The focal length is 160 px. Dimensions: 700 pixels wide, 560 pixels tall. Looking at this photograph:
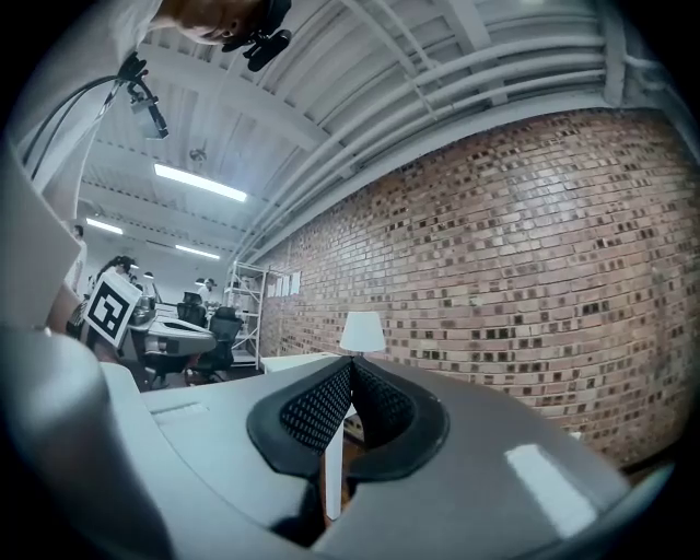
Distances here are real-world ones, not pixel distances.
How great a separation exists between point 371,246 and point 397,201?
43.3 centimetres

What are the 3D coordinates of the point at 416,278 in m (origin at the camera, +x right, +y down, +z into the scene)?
(0.424, 0.021, 1.037)

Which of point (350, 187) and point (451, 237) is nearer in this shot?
point (451, 237)

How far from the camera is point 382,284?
3.967ft

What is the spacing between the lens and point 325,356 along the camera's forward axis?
1.280 metres

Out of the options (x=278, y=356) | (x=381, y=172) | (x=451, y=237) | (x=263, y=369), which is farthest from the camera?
(x=263, y=369)

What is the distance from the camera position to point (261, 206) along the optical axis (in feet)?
9.214

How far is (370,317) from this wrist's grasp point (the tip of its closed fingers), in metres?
0.629

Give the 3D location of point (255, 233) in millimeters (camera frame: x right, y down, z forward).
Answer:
(-2037, -887, 3184)

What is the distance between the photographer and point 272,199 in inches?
80.75

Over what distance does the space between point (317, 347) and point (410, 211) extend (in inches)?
58.60

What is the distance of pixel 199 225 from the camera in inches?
129.70

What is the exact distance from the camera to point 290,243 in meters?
2.556

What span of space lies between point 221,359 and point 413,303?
2.082 meters

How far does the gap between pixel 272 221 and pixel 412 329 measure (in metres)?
2.681

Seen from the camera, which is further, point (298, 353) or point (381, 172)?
point (298, 353)

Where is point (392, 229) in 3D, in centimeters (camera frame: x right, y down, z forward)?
(32.1, -36.1, 125.1)

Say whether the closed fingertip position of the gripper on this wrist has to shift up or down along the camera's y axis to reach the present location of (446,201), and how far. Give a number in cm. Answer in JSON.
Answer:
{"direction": "up", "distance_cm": 55.2}

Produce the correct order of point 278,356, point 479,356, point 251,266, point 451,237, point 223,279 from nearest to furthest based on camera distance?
1. point 479,356
2. point 451,237
3. point 278,356
4. point 251,266
5. point 223,279

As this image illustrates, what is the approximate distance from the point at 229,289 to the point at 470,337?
3.430 meters

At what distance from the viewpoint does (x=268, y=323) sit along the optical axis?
2.534 m

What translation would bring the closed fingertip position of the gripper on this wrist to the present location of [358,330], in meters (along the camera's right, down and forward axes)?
(0.037, 0.187, 0.583)

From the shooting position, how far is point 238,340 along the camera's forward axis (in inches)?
100.33

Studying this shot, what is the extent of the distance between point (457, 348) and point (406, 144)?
5.896ft

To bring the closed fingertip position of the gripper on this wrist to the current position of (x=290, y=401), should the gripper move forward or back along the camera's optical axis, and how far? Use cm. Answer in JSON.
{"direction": "back", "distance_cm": 5.1}

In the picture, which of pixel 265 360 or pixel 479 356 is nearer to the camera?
pixel 479 356

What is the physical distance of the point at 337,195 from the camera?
1909 millimetres
